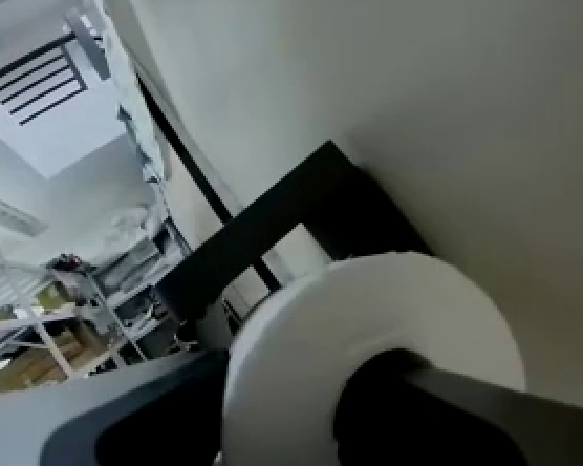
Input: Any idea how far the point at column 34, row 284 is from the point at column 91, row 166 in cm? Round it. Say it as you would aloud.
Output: one hundred ten centimetres
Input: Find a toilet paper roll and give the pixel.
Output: column 279, row 427
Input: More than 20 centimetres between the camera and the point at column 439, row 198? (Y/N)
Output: N
